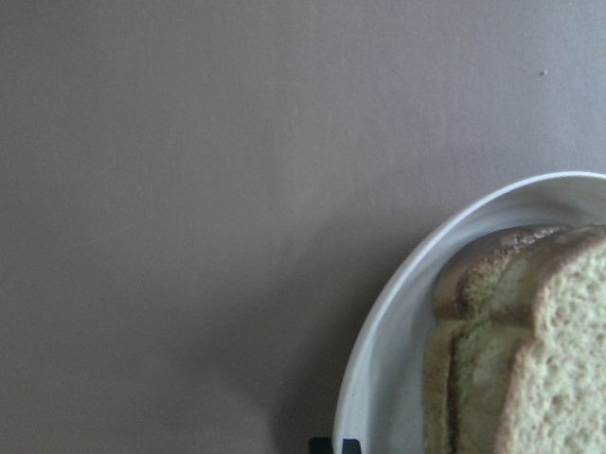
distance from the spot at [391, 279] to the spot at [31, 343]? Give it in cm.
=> 13.5
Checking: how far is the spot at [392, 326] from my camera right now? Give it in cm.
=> 17.0
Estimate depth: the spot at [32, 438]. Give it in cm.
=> 15.4
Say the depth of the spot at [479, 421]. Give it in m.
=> 0.138
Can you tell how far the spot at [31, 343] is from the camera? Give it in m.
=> 0.154
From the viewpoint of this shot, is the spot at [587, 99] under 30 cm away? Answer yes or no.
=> yes
